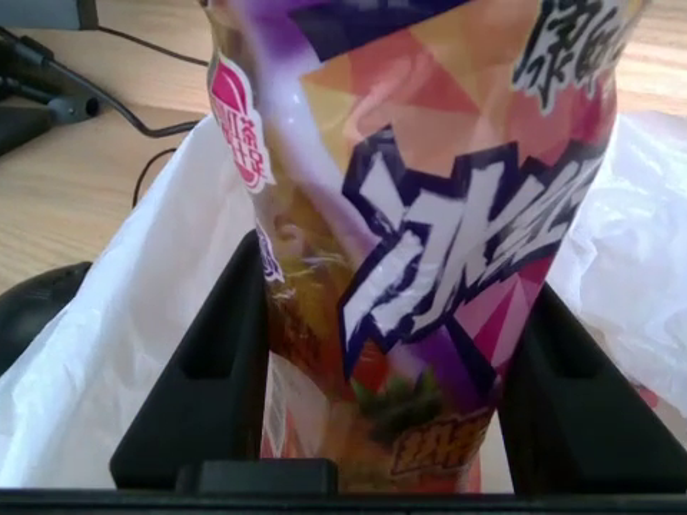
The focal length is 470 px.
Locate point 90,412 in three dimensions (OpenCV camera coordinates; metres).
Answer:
(-0.049, 0.030, 0.090)

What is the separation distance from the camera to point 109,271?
0.328ft

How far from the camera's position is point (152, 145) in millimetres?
390

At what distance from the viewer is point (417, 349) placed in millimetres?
75

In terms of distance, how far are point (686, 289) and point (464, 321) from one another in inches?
6.20

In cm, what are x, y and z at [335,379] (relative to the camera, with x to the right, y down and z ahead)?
(-0.2, 2.1, 8.2)

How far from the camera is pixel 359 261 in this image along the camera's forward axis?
66mm

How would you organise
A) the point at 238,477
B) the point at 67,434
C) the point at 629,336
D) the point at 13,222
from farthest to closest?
1. the point at 13,222
2. the point at 629,336
3. the point at 67,434
4. the point at 238,477

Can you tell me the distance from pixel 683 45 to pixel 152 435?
37.0 centimetres

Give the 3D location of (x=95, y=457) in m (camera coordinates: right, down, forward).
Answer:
(-0.049, 0.040, 0.093)

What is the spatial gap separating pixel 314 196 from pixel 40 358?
0.229 ft

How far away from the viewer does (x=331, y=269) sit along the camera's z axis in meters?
0.07

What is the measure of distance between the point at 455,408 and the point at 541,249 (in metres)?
0.03

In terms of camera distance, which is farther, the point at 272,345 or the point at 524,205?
the point at 272,345

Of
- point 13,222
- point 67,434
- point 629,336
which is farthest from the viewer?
point 13,222

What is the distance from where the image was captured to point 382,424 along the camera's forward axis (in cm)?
8.5

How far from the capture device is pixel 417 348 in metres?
0.07

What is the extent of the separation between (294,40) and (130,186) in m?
0.32

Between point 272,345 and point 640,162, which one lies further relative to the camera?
point 640,162

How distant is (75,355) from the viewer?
0.09 metres

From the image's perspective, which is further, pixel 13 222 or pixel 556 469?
pixel 13 222

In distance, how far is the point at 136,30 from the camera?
423 mm

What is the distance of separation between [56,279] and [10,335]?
32 mm
